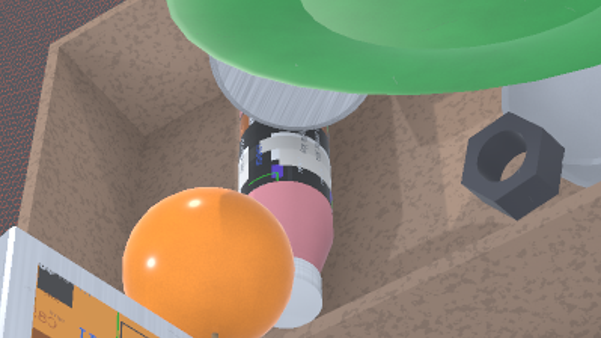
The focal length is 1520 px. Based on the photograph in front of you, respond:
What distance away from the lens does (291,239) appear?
2.129ft

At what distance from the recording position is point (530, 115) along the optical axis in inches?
23.74

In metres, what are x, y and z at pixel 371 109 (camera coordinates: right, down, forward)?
(0.034, -0.029, 0.739)

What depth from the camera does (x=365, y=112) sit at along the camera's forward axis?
2.430 ft

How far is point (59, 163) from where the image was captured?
0.754 m

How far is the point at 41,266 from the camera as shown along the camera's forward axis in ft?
1.312

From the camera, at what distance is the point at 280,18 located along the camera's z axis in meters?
0.589

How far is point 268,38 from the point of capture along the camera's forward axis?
570 mm

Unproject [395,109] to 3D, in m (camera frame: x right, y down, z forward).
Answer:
(0.045, -0.029, 0.728)

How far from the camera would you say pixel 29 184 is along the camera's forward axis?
2.390 feet

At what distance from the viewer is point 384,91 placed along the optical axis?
515 millimetres
